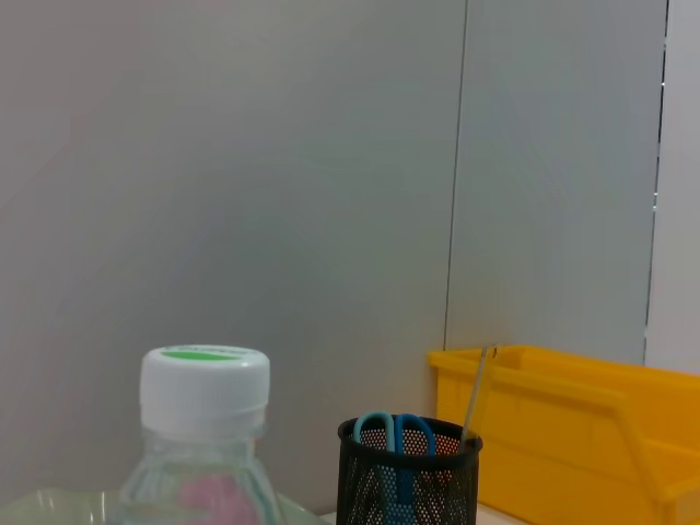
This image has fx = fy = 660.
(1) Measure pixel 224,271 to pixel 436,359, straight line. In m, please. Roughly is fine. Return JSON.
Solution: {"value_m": 0.22}
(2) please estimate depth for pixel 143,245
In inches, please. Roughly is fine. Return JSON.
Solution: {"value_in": 17}
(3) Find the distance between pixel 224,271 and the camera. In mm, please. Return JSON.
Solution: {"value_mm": 464}
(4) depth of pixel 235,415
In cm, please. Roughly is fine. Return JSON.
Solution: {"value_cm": 15}
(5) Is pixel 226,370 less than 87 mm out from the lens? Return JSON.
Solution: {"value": false}
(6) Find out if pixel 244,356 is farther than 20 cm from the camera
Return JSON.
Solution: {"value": false}
